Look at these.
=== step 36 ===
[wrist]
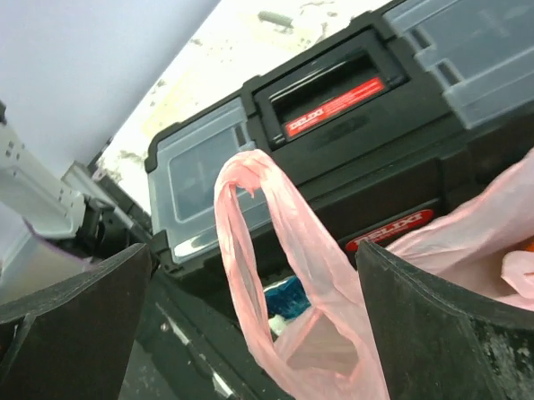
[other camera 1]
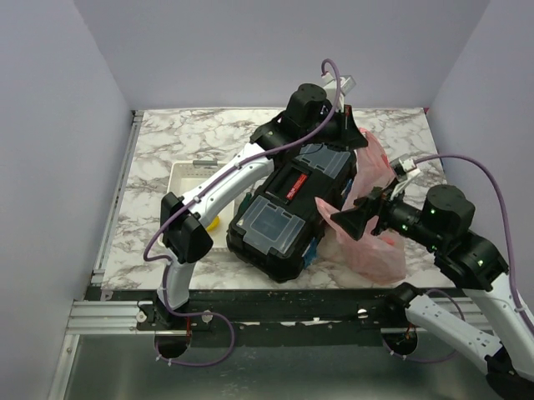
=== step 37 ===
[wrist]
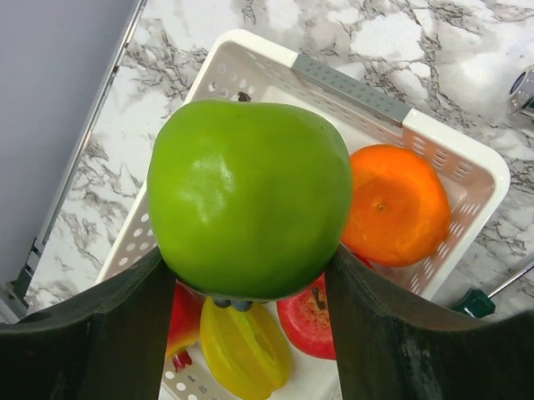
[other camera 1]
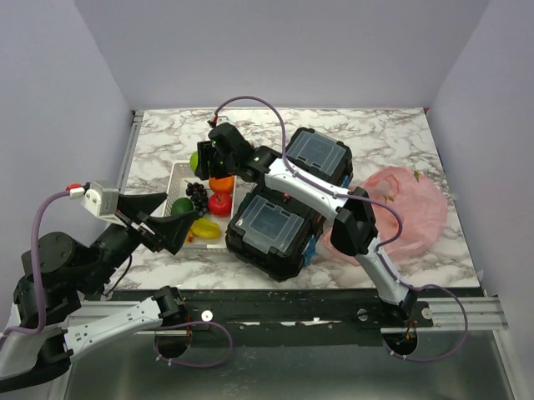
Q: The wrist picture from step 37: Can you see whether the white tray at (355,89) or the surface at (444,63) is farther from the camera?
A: the surface at (444,63)
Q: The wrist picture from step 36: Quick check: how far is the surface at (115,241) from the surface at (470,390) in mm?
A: 589 mm
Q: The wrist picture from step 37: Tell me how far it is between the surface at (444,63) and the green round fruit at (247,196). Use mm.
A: 247 mm
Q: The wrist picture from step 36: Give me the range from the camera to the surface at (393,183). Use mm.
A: 260 mm
